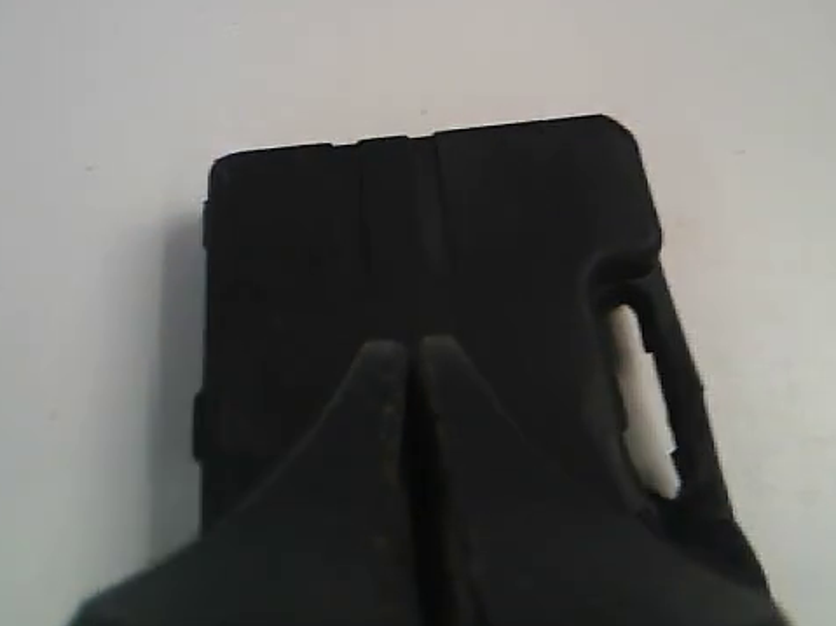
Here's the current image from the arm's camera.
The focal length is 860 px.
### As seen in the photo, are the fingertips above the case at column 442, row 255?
No.

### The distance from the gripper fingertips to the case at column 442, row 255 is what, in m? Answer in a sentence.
Measured at the fingertips, my distance to the case at column 442, row 255 is 0.273 m.

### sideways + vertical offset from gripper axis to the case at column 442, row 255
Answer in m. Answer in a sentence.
The in-plane displacement from the gripper axis to the case at column 442, row 255 amounts to 0.016 m right and 0.086 m down.

